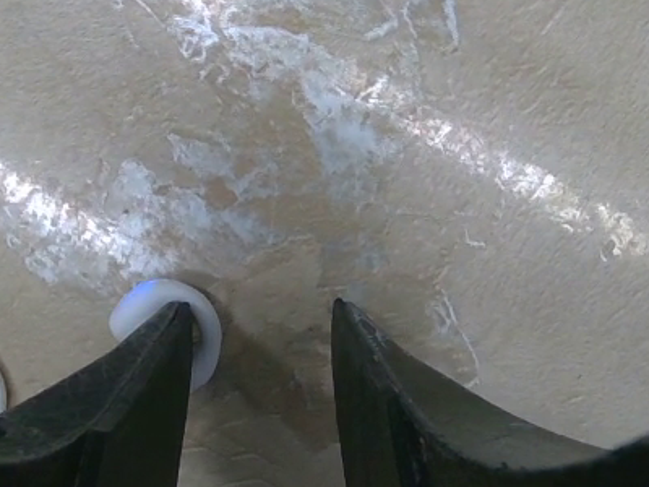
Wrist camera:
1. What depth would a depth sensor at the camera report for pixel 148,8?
Pixel 148,8 is at a depth of 14.6 centimetres.
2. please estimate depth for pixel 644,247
The estimated depth of pixel 644,247 from the camera is 15.3 centimetres.
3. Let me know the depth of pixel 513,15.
Measured from the camera, pixel 513,15 is 14.6 centimetres away.
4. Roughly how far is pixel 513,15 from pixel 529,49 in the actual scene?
Straight-line distance, pixel 513,15 to pixel 529,49: 0.8 centimetres.
